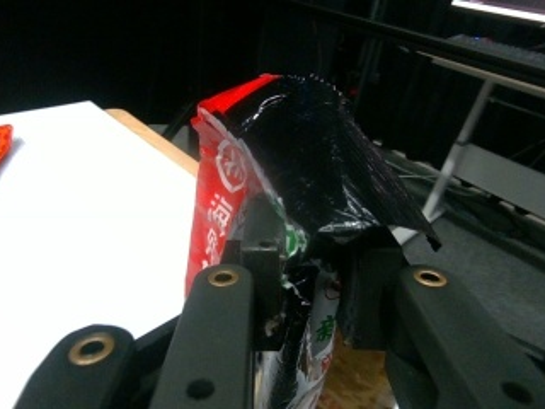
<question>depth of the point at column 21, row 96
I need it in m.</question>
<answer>~1.2 meters</answer>
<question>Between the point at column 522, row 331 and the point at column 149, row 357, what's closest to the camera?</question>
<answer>the point at column 149, row 357</answer>
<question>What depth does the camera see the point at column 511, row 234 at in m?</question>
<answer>~1.7 meters</answer>
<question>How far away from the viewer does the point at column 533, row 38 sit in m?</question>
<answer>~1.2 meters</answer>
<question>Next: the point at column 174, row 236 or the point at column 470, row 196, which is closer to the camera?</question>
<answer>the point at column 174, row 236</answer>
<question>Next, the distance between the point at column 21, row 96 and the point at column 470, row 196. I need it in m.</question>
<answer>~2.0 meters</answer>
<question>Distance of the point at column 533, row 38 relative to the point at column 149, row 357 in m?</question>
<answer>~1.6 meters</answer>
